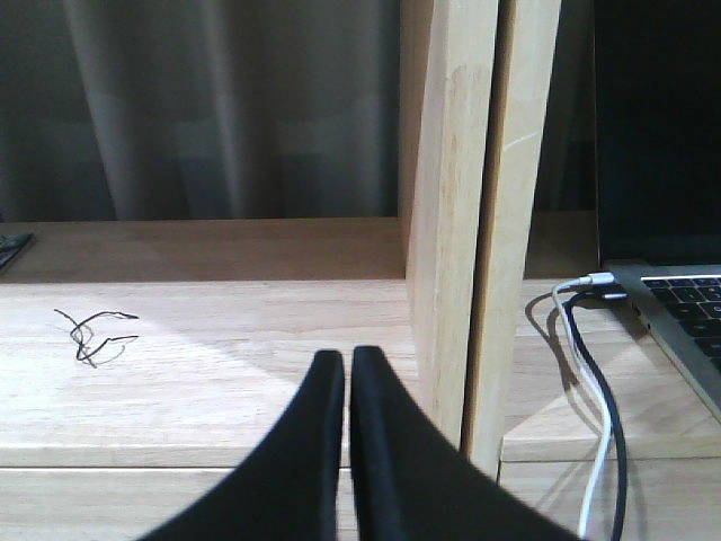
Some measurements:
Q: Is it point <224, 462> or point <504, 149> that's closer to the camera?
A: Point <504, 149>.
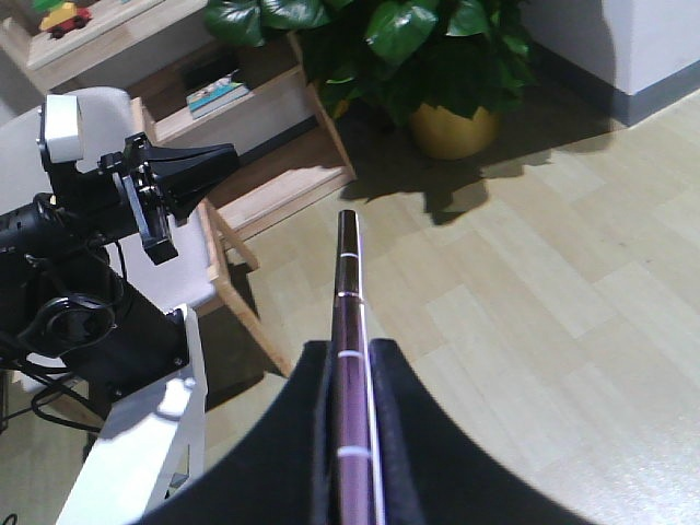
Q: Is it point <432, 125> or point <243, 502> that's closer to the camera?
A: Point <243, 502>.
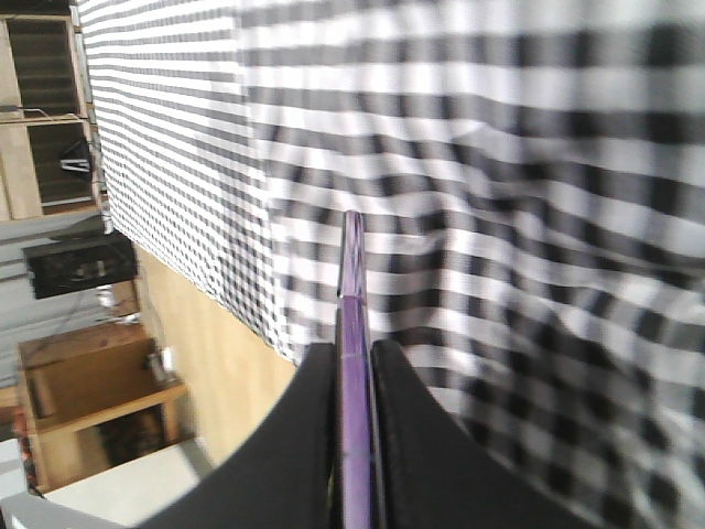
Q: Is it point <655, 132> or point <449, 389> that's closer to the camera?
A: Point <655, 132>.
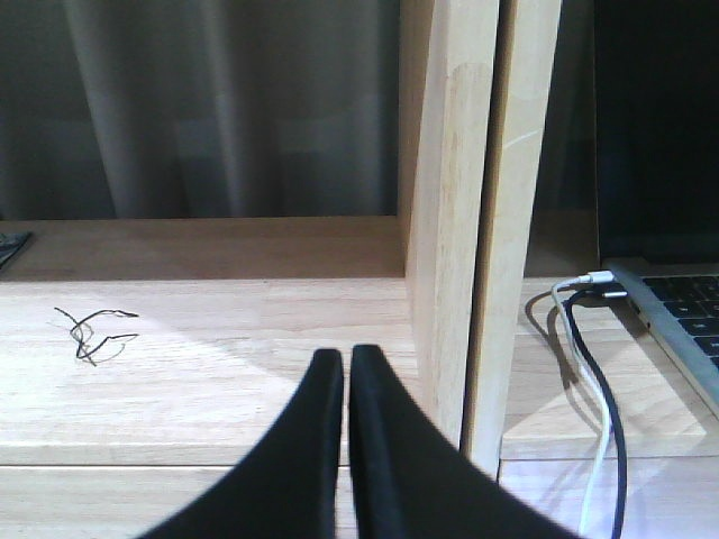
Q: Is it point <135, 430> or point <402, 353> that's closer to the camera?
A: Point <135, 430>.
